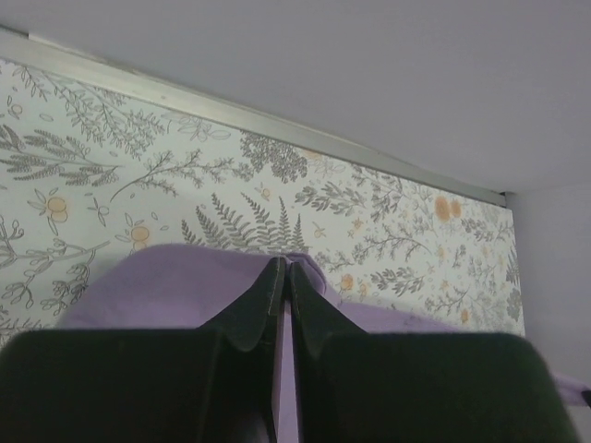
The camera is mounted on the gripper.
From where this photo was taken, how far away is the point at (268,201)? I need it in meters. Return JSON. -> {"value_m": 0.350}
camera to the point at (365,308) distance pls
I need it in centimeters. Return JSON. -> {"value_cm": 40.6}
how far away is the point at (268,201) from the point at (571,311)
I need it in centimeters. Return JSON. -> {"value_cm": 61.8}
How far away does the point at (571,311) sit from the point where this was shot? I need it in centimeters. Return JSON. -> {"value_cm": 63.4}
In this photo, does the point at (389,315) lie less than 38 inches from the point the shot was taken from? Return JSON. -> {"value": true}
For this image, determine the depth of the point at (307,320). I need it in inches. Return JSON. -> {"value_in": 3.3}
